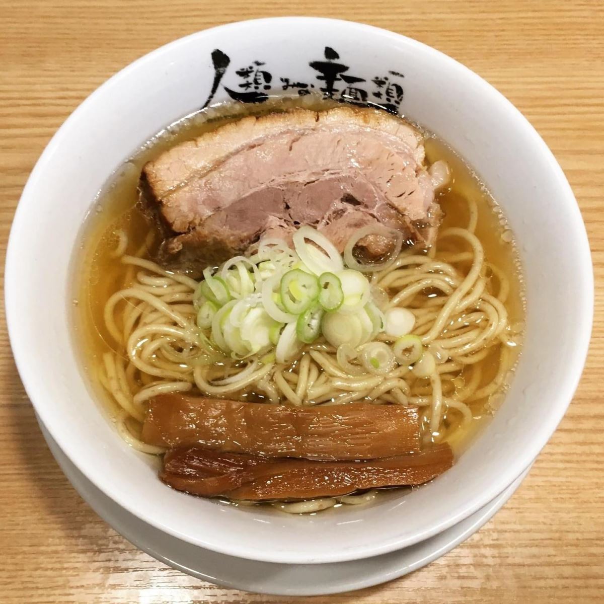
Question: What's the camera depth reading for the white plate under bowl at 270,570?
Answer: The depth is 28.9 centimeters.

Question: What's the camera depth reading for the surface at 399,302?
Answer: The depth is 33.5 centimeters.

Question: What's the camera depth reading for the sliced green onion at 317,251?
Answer: The depth is 32.2 centimeters.

Question: What's the camera depth reading for the roasted pork belly slice at 290,183?
Answer: The depth is 33.4 centimeters.

Question: What's the camera depth reading for the surface at 315,300?
Answer: The depth is 30.7 centimeters.

Question: What's the camera depth reading for the bowl rim?
Answer: The depth is 25.1 centimeters.

Question: depth of the surface at 119,490
Answer: Around 25.6 centimeters.

